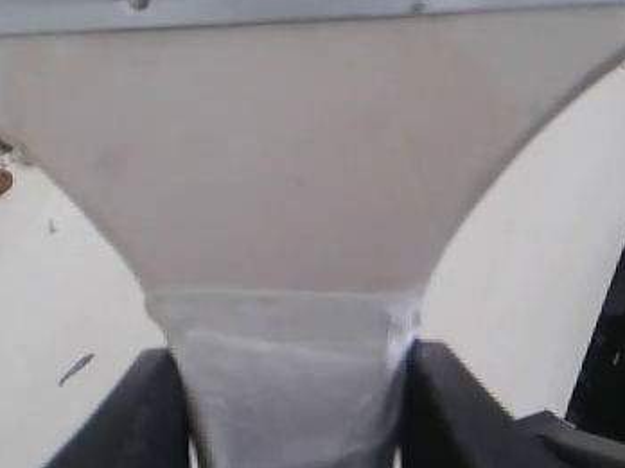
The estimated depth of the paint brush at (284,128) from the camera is 9 cm.
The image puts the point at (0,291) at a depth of 27 cm.
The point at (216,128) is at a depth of 9 cm.
